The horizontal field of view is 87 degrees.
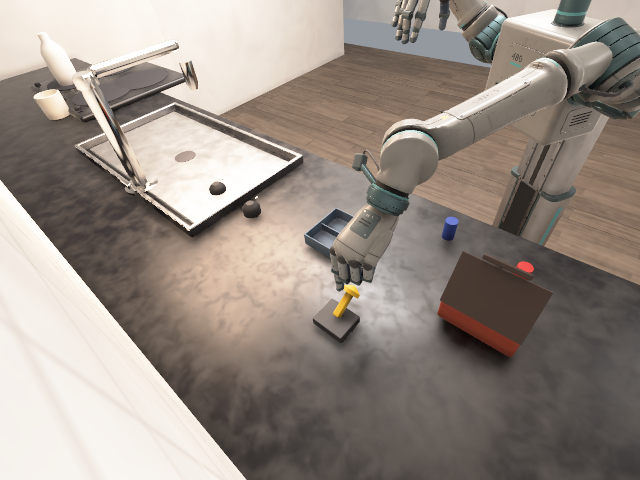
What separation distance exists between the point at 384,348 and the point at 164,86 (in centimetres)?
156.8

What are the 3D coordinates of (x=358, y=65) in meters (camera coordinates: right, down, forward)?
(0.482, -2.185, 4.262)

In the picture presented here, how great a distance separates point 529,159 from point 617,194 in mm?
1654

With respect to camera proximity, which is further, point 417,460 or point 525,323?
point 525,323

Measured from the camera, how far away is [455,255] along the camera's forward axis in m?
0.76

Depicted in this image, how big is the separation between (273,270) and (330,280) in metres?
0.13

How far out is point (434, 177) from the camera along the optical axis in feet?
8.25

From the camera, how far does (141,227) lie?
2.984 feet

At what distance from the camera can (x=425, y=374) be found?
578 millimetres

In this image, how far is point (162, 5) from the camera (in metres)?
2.74

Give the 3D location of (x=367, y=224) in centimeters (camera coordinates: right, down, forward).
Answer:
(7.0, -2.3, 50.0)

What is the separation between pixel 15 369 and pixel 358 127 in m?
3.27

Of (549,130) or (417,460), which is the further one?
(549,130)

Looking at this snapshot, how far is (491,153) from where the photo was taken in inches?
105.39

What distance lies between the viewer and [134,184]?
1.02 metres

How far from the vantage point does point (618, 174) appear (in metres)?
2.38

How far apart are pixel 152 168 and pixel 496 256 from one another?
103.0cm

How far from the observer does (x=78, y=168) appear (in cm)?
115.4

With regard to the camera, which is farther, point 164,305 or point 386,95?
point 386,95

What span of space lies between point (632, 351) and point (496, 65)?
0.76m

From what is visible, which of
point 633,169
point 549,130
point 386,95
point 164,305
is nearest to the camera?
point 164,305

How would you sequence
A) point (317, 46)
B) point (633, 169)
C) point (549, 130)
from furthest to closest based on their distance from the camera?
point (317, 46), point (633, 169), point (549, 130)

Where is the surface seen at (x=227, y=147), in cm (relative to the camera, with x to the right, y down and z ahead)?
(-31.5, -31.5, 115.9)
